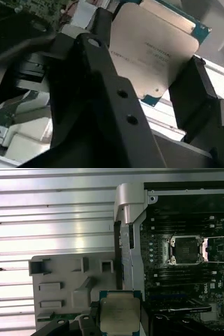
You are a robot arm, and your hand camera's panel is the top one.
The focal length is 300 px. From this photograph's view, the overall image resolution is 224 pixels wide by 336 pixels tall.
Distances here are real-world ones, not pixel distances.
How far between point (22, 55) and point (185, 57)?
7.9 cm

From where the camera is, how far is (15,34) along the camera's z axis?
0.314ft

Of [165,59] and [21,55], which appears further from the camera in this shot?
[165,59]

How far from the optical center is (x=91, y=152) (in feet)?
0.248

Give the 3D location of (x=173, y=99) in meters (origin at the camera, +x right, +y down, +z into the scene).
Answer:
(0.030, 0.007, 0.145)

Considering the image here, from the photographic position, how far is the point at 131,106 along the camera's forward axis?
82 mm

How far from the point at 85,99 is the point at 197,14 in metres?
0.161

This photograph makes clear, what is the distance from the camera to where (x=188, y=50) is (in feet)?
0.459

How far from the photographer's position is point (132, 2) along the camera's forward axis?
0.428ft

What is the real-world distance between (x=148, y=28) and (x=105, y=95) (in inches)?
2.48

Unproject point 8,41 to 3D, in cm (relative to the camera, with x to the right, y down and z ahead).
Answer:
(-3.1, -1.3, 9.1)

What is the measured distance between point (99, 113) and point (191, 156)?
30mm

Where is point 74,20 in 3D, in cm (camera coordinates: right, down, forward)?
(-2.4, -4.1, 19.1)

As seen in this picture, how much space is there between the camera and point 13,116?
0.255 metres

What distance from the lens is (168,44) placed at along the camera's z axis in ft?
0.456

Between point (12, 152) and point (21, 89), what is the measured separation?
172 millimetres

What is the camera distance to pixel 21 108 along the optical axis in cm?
25.3

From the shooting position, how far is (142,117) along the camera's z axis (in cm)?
8.1

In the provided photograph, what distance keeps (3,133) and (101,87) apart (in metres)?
0.192

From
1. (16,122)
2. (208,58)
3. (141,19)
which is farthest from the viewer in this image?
(208,58)

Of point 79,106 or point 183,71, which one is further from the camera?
point 183,71

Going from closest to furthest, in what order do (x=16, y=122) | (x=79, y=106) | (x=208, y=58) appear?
(x=79, y=106) < (x=16, y=122) < (x=208, y=58)

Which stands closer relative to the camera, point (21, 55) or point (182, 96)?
point (21, 55)
